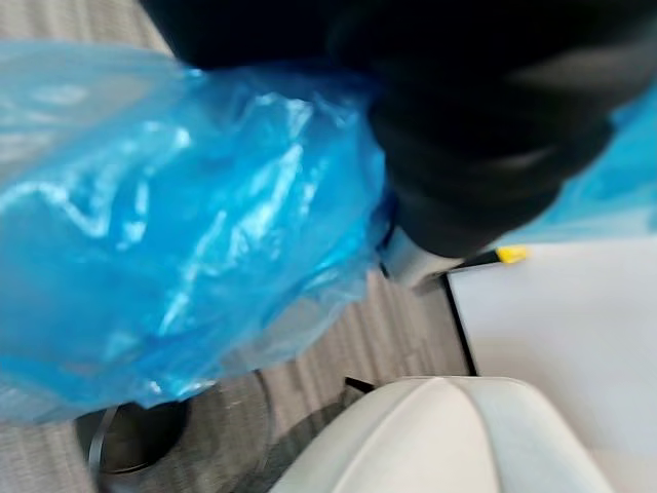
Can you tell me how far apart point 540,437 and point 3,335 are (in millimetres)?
856

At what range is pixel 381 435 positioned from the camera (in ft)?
1.787

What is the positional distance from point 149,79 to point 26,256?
0.050m

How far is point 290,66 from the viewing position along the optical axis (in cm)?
6.8

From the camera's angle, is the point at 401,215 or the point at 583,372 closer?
the point at 401,215

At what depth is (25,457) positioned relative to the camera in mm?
435

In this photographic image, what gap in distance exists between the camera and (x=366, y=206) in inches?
3.22

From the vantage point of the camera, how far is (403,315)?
131.2 cm

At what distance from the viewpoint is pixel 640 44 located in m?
0.038

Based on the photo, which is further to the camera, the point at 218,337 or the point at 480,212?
the point at 218,337

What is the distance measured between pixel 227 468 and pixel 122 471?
0.662 feet

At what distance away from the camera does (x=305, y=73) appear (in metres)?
0.068

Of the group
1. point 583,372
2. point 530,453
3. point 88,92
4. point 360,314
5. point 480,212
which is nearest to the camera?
point 480,212

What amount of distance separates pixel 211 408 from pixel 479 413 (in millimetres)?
593

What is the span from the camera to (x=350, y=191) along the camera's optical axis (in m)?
0.078

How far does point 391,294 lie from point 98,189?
124.9 centimetres

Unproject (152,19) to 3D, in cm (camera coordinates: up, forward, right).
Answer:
(4.7, 6.2, -3.7)

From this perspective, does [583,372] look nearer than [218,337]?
No

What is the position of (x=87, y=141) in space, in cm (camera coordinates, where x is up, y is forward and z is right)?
(2.5, 6.8, -5.5)

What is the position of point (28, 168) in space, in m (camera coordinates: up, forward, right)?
(0.018, 0.063, -0.064)

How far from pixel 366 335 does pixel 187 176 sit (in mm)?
1072

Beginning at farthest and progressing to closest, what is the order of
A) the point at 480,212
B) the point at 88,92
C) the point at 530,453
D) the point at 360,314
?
the point at 360,314 → the point at 530,453 → the point at 88,92 → the point at 480,212

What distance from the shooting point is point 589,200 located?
64 mm
